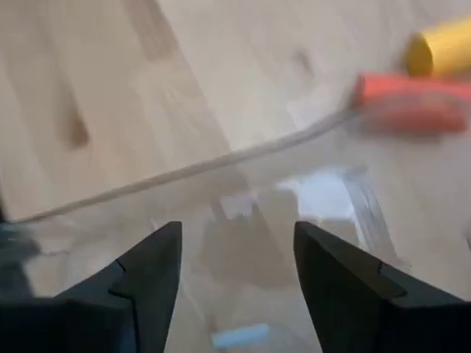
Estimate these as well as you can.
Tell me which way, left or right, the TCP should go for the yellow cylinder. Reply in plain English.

The side of the gripper that the yellow cylinder is on is the right.

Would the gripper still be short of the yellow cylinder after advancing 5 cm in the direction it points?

Yes.

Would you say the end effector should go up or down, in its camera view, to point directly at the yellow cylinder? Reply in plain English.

In my own camera frame, to point at the yellow cylinder I have to go up.

